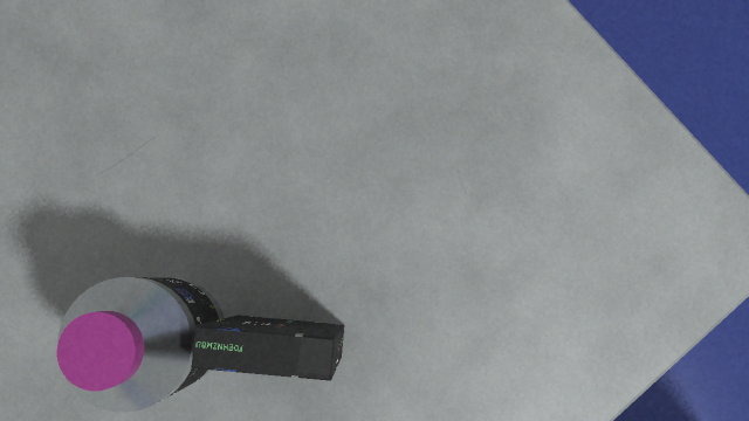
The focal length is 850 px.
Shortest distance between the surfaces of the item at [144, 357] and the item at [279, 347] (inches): 0.2
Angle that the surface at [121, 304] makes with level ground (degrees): 58
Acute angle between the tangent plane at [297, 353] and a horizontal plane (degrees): 0
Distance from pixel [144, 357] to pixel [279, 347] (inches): 2.1
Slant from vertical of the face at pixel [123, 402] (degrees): 33
